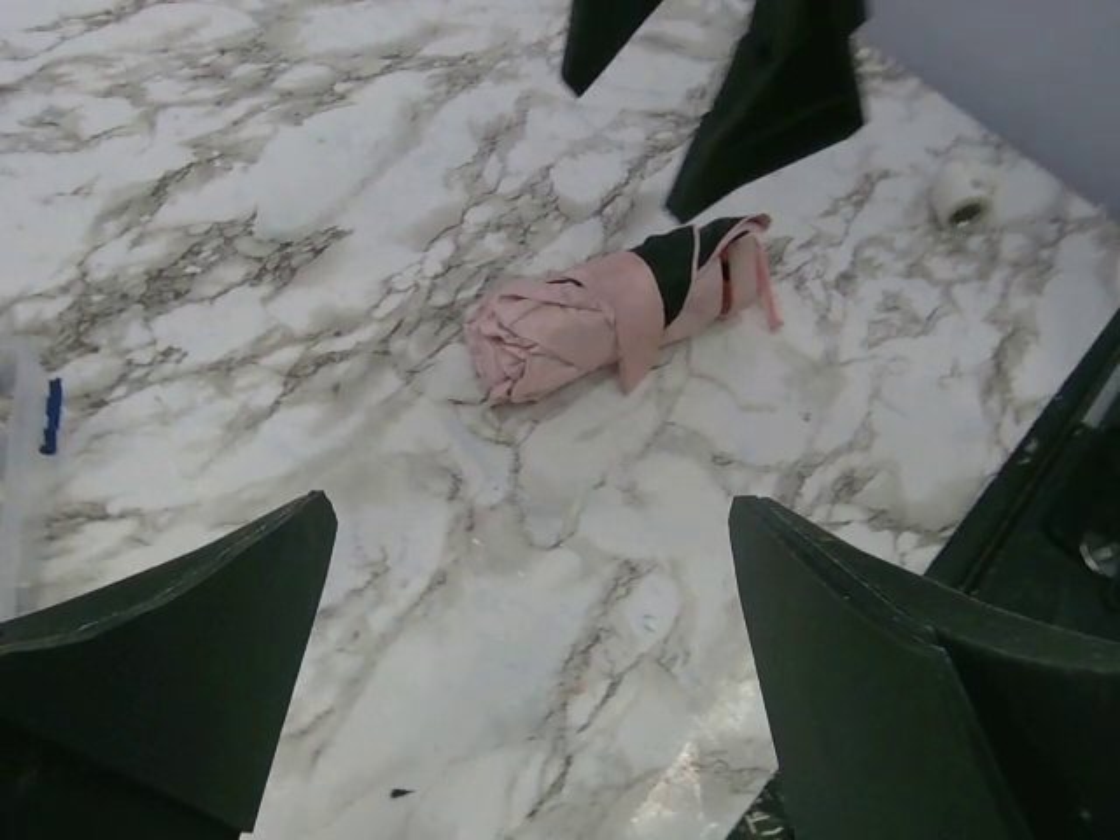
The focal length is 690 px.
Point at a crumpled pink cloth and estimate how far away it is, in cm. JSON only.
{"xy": [569, 322], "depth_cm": 34.4}
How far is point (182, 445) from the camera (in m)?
0.334
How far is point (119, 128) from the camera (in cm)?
42.2
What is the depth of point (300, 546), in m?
0.131
